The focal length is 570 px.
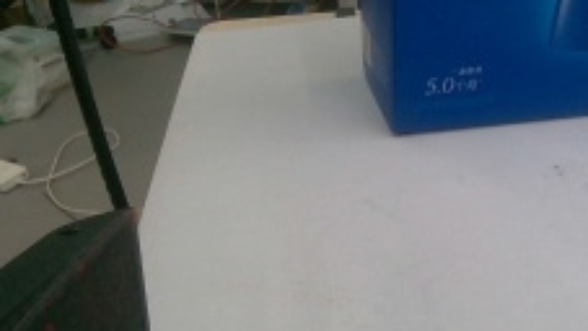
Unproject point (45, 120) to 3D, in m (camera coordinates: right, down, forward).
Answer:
(-0.838, -0.150, 2.030)

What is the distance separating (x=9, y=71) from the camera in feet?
6.92

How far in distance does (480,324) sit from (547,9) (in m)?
0.19

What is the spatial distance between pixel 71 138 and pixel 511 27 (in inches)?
69.73

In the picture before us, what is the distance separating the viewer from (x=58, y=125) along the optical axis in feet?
6.48

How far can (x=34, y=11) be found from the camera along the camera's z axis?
8.198ft

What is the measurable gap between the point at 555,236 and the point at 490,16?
13.1cm

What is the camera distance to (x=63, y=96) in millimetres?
2193

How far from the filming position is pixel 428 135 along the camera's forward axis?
1.090 ft

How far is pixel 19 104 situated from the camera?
2085 mm

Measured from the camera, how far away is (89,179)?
5.494ft

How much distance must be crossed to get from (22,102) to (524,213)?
83.48 inches

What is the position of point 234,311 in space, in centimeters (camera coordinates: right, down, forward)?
(-2.4, 6.1, 23.4)

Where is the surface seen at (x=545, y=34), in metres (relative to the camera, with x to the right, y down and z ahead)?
(0.144, -0.075, 0.313)

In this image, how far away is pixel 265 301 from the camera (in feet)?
0.78

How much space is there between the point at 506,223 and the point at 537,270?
0.03 meters

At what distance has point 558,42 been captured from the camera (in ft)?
1.03
